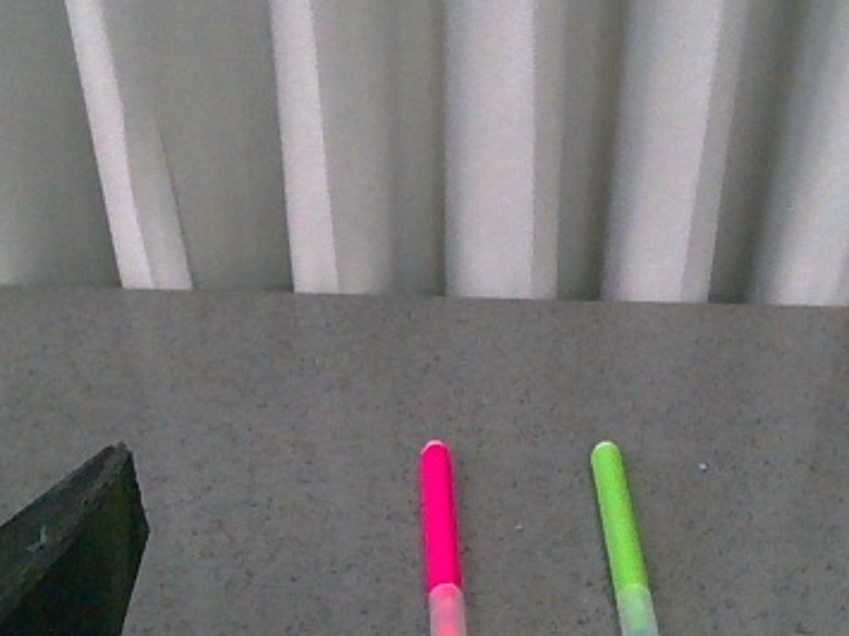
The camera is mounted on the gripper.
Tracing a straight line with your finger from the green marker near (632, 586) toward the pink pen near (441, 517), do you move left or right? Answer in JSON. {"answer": "left"}
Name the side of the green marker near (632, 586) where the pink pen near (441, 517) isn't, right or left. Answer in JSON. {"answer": "right"}
